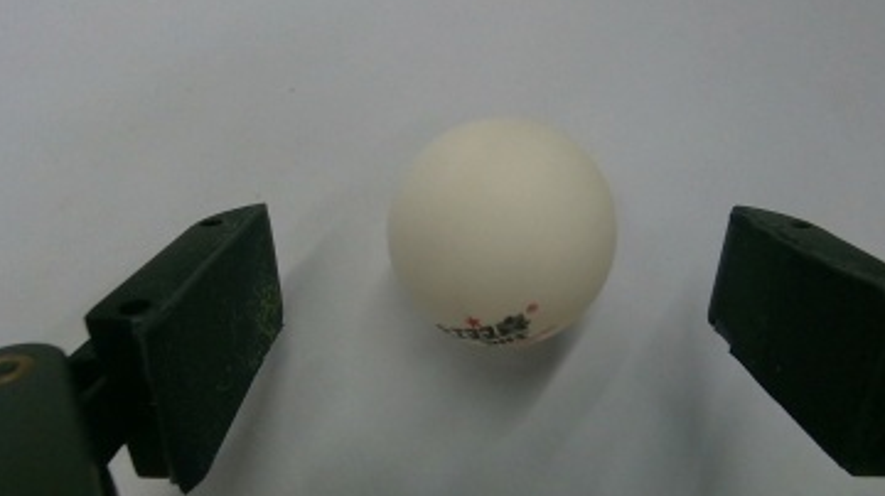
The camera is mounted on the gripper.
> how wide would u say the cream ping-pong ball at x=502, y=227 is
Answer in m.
approx. 0.036 m
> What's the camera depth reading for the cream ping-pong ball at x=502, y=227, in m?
approx. 0.077 m
